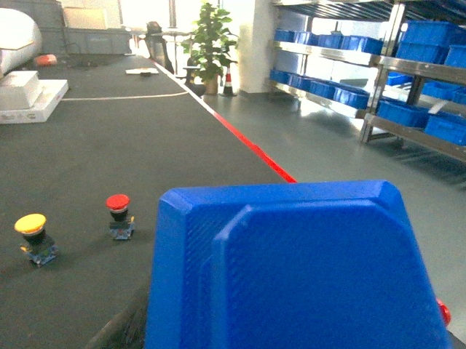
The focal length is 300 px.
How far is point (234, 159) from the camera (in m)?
0.862
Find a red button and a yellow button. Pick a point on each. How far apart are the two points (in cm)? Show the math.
Red button: pixel (119, 201), depth ≈ 49.4 cm
Yellow button: pixel (31, 223), depth ≈ 43.2 cm
Gap across the image ≈ 10.8 cm
Depth gap = 49.4 − 43.2 = 6.2 cm
Distance = √(gap across the image² + depth gap²) = √(10.8² + 6.2²) = 12.5 cm
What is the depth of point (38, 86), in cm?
120.1
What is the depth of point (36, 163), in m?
0.769
